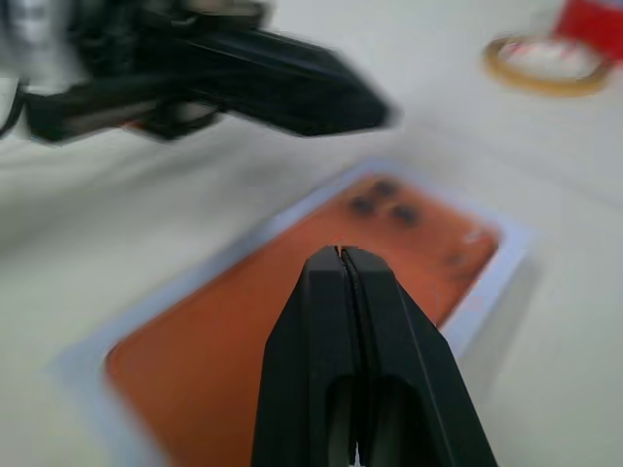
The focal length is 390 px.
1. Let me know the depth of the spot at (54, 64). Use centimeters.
13.8
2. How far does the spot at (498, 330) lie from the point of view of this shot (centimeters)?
17.1
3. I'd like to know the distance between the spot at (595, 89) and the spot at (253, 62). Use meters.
0.342
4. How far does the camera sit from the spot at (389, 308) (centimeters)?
6.8
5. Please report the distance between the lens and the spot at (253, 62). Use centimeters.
12.5
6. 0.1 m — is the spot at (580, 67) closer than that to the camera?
no
